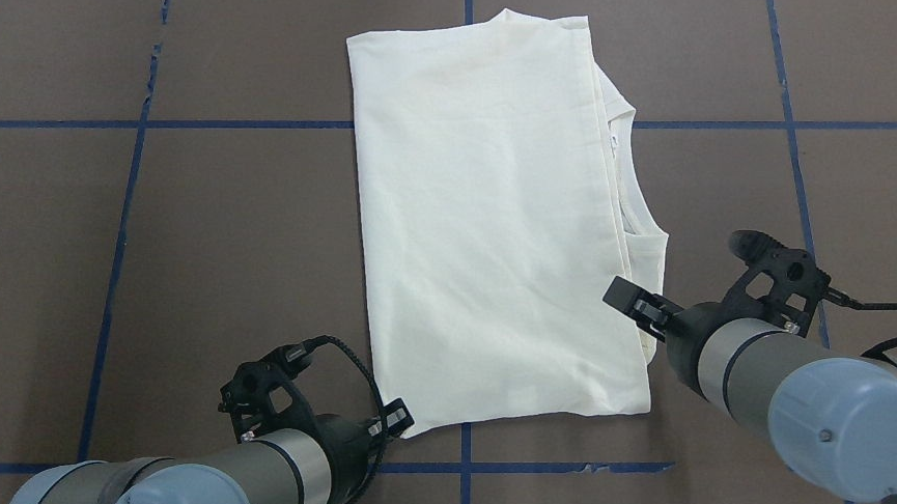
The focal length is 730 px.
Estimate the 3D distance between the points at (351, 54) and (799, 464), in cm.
70.2
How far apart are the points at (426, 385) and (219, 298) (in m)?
0.259
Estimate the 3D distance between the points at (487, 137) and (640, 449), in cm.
39.5
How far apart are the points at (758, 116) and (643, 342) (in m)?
0.332
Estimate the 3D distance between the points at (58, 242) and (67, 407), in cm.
19.0
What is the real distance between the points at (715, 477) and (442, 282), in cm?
35.5
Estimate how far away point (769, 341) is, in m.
0.492
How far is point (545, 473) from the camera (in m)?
0.758
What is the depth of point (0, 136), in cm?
88.8
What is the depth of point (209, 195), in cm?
85.8
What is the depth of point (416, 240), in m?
0.832
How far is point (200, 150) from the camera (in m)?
0.887
